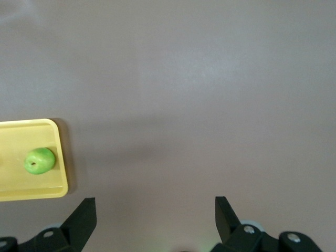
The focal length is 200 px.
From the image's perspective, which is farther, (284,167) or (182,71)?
(284,167)

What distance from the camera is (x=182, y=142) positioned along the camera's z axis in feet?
2.16

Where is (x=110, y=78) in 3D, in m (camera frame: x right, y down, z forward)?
(-0.182, -0.148, 0.628)

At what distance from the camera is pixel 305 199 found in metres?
0.69

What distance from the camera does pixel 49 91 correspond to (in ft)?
2.09

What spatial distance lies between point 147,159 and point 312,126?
54.0 centimetres

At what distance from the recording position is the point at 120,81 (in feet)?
2.06

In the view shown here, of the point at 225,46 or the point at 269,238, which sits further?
the point at 225,46

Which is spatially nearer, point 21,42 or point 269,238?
point 269,238

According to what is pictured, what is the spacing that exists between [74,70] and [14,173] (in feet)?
1.32

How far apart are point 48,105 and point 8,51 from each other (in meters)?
0.20

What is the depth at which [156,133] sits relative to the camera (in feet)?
2.15

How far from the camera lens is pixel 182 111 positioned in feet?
2.10

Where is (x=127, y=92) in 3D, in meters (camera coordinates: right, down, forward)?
(-0.131, -0.107, 0.634)

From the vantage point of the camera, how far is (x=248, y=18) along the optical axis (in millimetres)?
592

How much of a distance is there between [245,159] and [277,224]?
0.27m

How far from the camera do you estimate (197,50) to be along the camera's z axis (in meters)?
0.61

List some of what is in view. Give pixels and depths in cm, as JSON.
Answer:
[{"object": "apple", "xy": [39, 160], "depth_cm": 60.0}]
